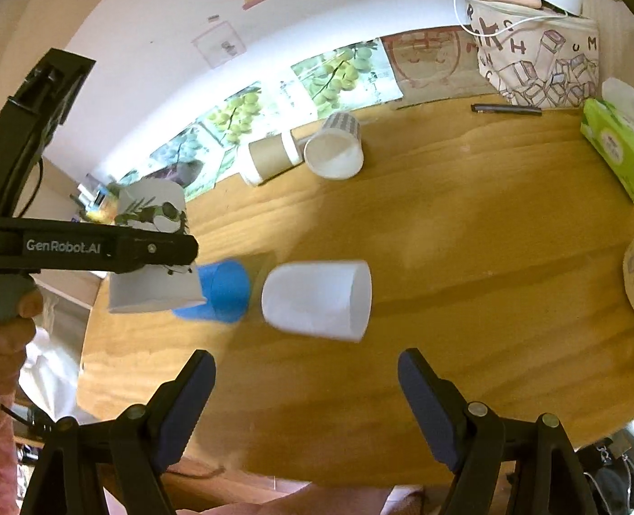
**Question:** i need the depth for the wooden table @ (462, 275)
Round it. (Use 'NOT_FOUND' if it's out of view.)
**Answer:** 23 centimetres.

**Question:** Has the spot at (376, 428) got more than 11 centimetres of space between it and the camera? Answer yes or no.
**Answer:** Yes.

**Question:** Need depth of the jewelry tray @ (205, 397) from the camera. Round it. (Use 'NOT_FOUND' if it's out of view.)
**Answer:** NOT_FOUND

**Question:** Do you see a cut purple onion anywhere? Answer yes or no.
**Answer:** No.

